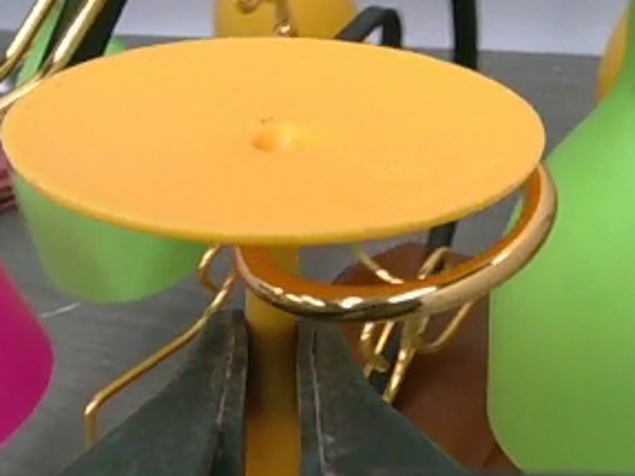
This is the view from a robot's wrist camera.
* **closer one (the point at 565,67, the point at 138,364):** point at 138,364
* **the point at 357,421 distance from viewpoint (inches):** 4
* **depth excess of the point at 5,452 over the point at 242,231 (inches):** 14
* **lens-to-point at 277,266 distance (inches):** 5
* **camera-to-point at 403,361 distance (inches):** 17
* **Euclidean distance the point at 565,67 to the point at 403,361 (inches):** 12
* **the point at 5,452–the point at 138,364 distance (inches):** 3
